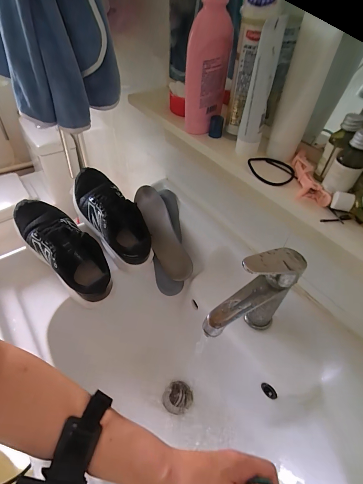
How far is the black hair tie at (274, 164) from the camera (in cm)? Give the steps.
Opposite edges: (247, 161), (295, 177)
Real span across the line of sight ≈ 6.5 cm
Span in pixels = √((295 - 247)² + (177 - 161)²) = 51 px
Focal length ≈ 260 px
Depth = focal length × real span / span in pixels = 260 × 6.5 / 51 = 33.1 cm
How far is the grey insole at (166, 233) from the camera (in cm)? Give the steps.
Opposite edges: (140, 186), (184, 281)
Real span across the line of sight ≈ 24.5 cm
Span in pixels = √((184 - 140)² + (281 - 186)²) = 105 px
Depth = focal length × real span / span in pixels = 260 × 24.5 / 105 = 60.7 cm
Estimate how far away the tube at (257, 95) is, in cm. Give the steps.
Opposite edges: (276, 15), (244, 156)
Real span across the line of sight ≈ 17.8 cm
Span in pixels = √((276 - 244)² + (156 - 15)²) = 145 px
Depth = focal length × real span / span in pixels = 260 × 17.8 / 145 = 31.9 cm
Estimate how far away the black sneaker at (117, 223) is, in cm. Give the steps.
Opposite edges: (77, 174), (147, 261)
Real span across the line of sight ≈ 24.6 cm
Span in pixels = √((147 - 77)² + (261 - 174)²) = 112 px
Depth = focal length × real span / span in pixels = 260 × 24.6 / 112 = 57.1 cm
